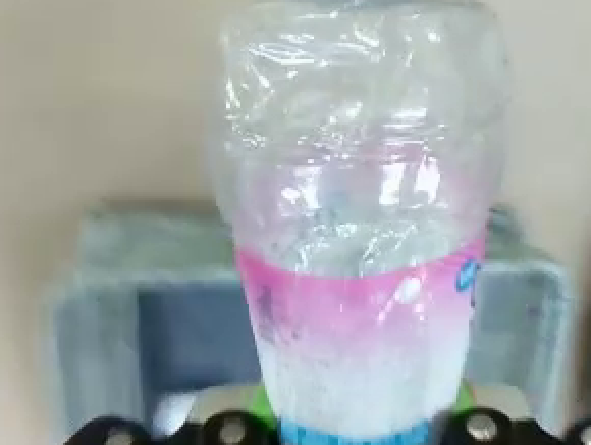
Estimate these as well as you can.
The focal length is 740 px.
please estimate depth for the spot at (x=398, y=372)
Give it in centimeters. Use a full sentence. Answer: From the lens, the spot at (x=398, y=372) is about 10.2 cm away.
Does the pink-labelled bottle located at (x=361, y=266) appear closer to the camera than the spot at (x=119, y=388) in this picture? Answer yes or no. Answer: Yes
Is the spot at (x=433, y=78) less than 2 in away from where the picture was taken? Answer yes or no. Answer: No
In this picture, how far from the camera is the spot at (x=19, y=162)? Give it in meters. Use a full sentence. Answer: Measured from the camera, the spot at (x=19, y=162) is 0.408 m away.
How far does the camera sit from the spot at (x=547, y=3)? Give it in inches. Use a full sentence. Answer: The spot at (x=547, y=3) sits 15.9 in from the camera.
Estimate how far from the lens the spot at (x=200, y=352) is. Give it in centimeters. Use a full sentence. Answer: Seen from the camera, the spot at (x=200, y=352) lies at a depth of 45.9 cm.
